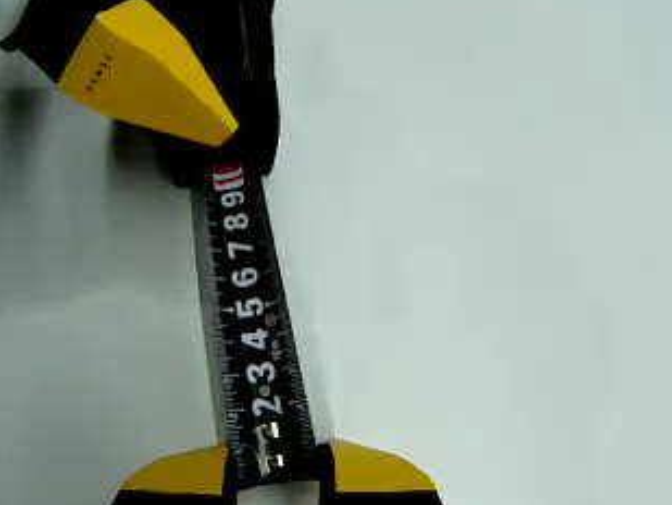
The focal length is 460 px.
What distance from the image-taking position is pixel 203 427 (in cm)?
12.5

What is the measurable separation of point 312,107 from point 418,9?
3.39 inches

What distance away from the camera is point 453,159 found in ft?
0.551

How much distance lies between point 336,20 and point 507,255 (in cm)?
13.0

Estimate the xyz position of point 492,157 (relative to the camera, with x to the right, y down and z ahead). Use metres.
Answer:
(0.062, -0.036, 0.170)

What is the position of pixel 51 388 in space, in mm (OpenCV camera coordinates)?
(-90, 46, 124)

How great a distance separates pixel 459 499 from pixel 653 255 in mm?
122

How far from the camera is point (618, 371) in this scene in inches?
5.50

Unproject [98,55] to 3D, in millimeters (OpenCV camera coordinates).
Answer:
(-62, -52, 102)

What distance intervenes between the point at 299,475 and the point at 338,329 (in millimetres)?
47

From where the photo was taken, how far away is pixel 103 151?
161 mm

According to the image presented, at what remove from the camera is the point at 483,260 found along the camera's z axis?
153 mm

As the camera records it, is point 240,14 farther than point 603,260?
No

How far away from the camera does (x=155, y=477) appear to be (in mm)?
81

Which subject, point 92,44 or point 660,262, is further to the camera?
point 660,262

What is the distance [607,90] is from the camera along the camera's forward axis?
193 mm

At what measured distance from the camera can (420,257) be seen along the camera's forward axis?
152mm

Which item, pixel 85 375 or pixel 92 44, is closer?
pixel 92 44

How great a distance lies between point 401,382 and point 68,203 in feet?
0.436

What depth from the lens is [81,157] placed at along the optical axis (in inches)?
6.24

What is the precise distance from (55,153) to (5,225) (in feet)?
0.120

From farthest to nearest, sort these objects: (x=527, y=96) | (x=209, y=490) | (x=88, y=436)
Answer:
1. (x=527, y=96)
2. (x=88, y=436)
3. (x=209, y=490)

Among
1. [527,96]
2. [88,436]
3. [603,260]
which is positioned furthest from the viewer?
[527,96]
